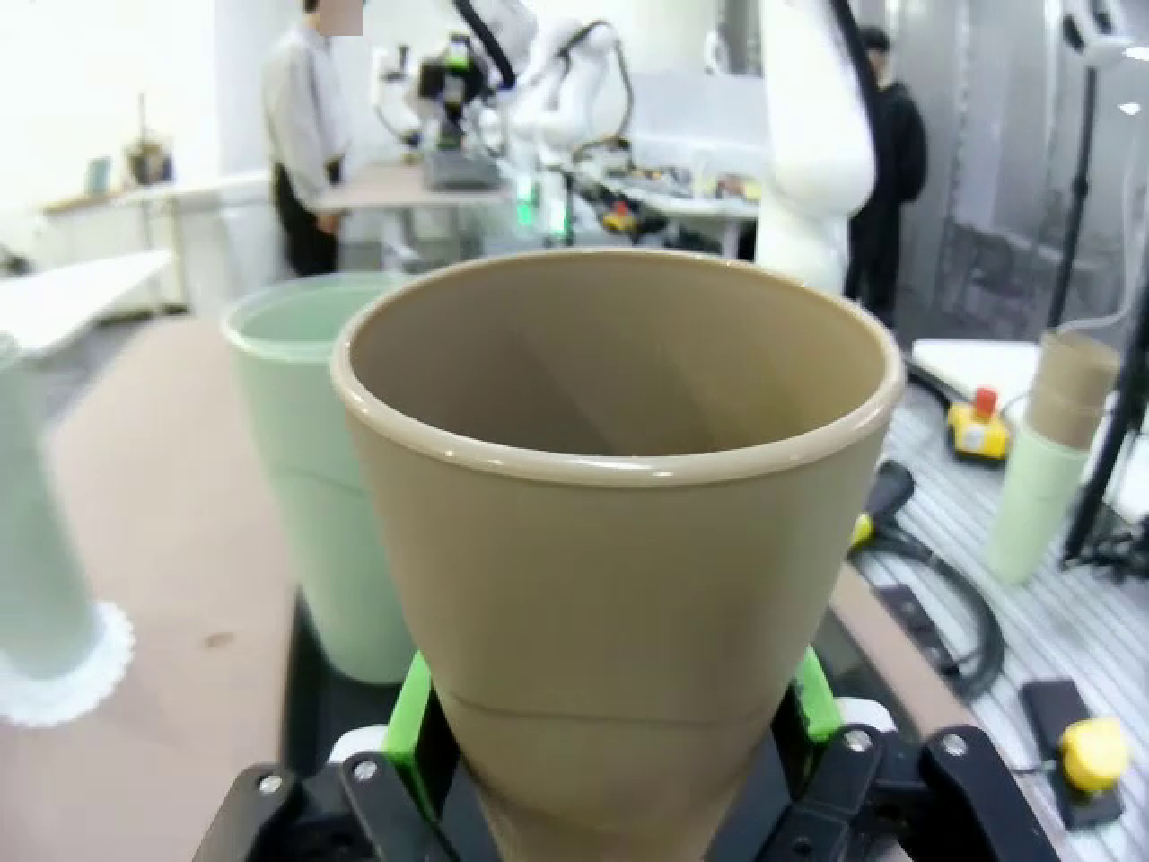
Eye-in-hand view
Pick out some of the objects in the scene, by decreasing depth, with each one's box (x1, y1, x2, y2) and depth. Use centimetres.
1. light green cup: [986, 424, 1088, 585], 50.3 cm
2. black tray: [282, 603, 912, 862], 25.7 cm
3. light green cup: [223, 273, 415, 684], 23.9 cm
4. light green cup: [0, 334, 99, 679], 23.3 cm
5. white lace coaster: [0, 602, 135, 729], 22.5 cm

